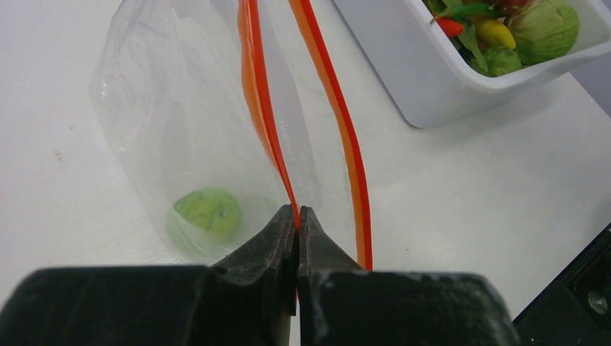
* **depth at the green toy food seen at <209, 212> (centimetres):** 34
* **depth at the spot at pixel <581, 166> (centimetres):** 52
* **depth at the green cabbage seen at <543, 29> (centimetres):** 43
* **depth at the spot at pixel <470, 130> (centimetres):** 49
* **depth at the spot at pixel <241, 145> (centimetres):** 39
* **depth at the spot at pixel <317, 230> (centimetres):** 11
